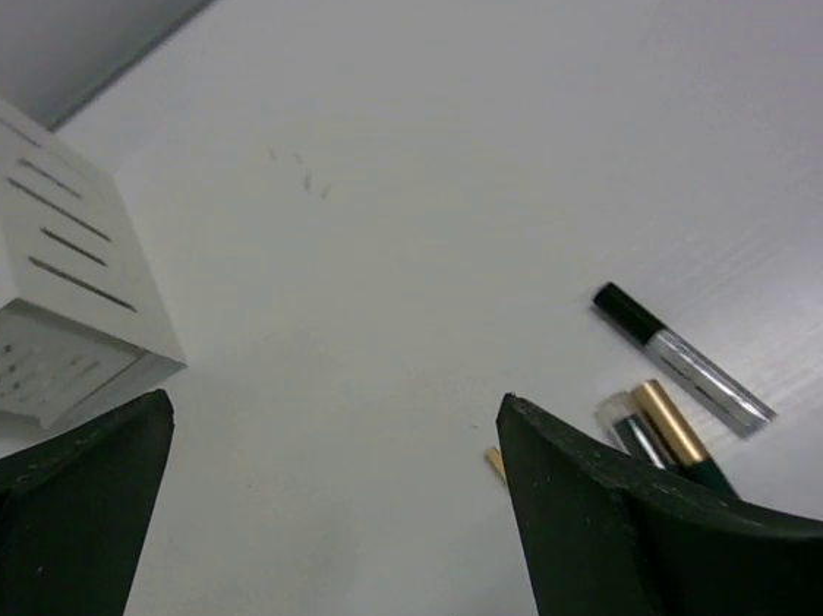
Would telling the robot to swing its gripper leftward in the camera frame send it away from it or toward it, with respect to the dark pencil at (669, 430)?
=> Away from it
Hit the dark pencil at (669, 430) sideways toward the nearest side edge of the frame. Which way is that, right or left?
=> Right
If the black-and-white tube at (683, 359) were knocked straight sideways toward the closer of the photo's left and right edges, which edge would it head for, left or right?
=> Right
